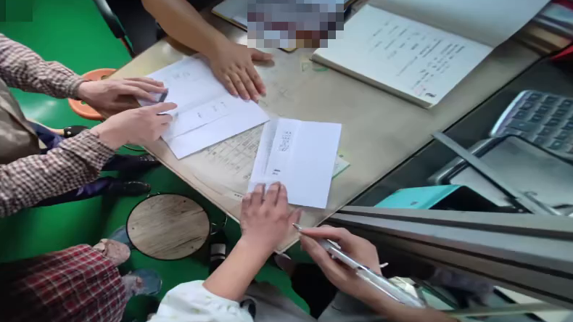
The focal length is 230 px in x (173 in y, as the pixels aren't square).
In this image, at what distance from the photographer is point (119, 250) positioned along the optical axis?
0.841 metres

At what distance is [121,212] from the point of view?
94.2 cm

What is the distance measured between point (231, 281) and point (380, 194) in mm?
331

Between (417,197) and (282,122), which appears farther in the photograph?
(282,122)

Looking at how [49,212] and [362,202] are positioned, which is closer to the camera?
[362,202]

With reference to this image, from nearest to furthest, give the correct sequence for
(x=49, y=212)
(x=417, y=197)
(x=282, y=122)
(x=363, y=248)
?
(x=363, y=248) → (x=417, y=197) → (x=282, y=122) → (x=49, y=212)

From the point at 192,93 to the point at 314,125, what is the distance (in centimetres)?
25.9

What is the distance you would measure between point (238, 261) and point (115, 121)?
35.9 centimetres

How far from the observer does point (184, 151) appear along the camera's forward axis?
16.66 inches

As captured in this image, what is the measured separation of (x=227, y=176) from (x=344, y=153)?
0.228 m

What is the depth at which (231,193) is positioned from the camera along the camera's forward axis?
16.56 inches

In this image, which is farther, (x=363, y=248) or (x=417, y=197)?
(x=417, y=197)

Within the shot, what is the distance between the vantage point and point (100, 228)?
0.940 metres

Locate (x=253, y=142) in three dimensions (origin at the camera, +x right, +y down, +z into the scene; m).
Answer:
(-0.065, -0.049, 0.462)

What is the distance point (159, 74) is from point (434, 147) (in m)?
0.566

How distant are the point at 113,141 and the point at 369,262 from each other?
0.423m

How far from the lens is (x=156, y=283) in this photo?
895 millimetres

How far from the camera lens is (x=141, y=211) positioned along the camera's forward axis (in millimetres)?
625

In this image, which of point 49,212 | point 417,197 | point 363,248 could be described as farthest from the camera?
point 49,212

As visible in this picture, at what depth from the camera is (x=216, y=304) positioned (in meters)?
0.269

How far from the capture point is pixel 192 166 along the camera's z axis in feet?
1.385

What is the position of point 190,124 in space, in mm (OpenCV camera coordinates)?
(-189, -100, 440)

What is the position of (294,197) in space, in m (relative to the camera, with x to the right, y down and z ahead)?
(0.012, 0.088, 0.440)
